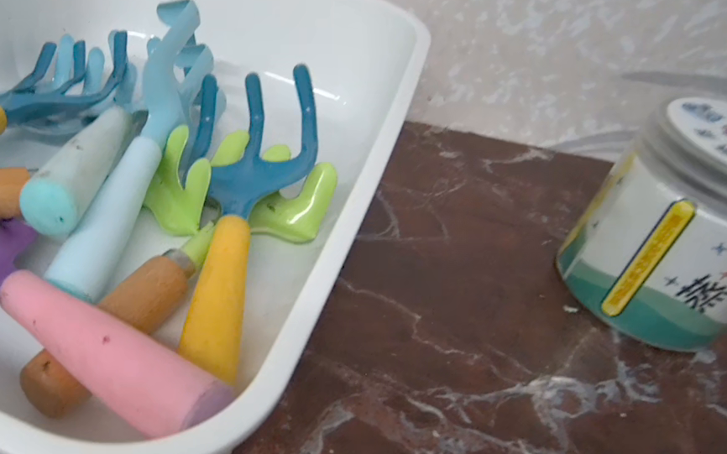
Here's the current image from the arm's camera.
Need depth of the point at column 207, row 305 from the camera. Answer in millimeters. Just the number.
215
How much depth separates the point at column 121, row 138 from the point at column 387, row 242 in millimeters? Just the number.
59
whats closer to the camera the point at column 712, row 269 or the point at column 328, row 383
point at column 328, row 383
depth of the point at column 390, row 273
Answer in millimeters. Just the number.
312
What distance separates the point at column 520, row 351 from the camera in millimeters? Just the number.
296
